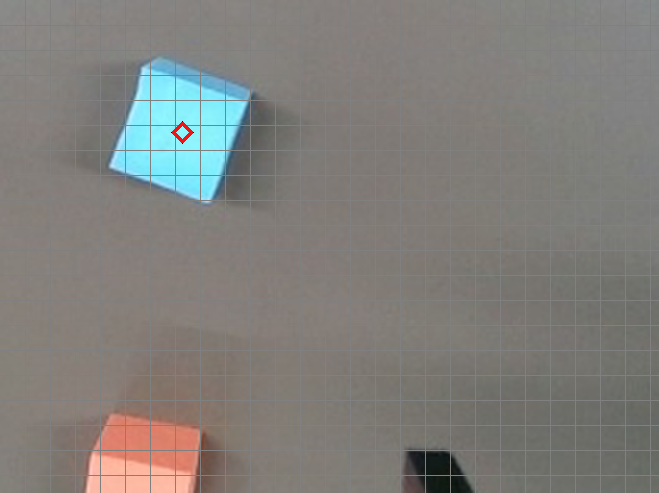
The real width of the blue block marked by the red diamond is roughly 6 centimeters.
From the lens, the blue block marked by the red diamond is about 53 centimeters away.
